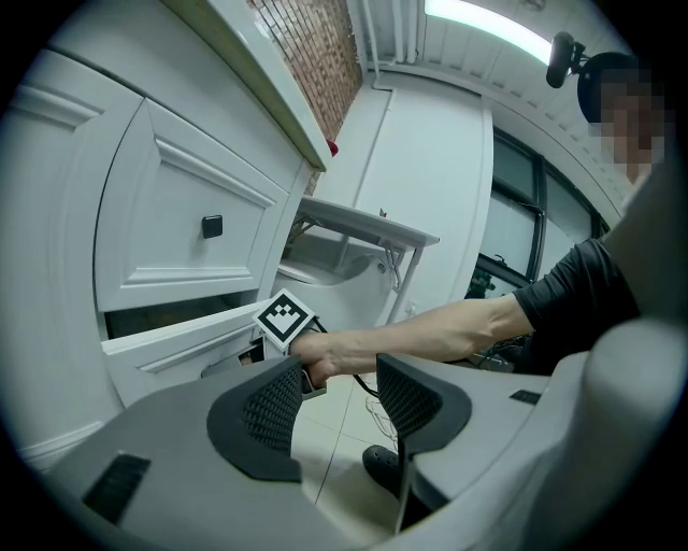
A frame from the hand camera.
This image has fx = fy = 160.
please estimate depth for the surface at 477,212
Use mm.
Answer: Roughly 1033 millimeters.
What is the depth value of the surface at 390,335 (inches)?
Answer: Roughly 8.7 inches.
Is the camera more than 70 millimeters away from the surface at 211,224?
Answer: Yes.
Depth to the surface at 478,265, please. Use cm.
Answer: Roughly 139.9 centimeters.
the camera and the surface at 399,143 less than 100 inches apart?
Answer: Yes.
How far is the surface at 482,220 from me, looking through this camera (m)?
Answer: Roughly 1.026 meters.
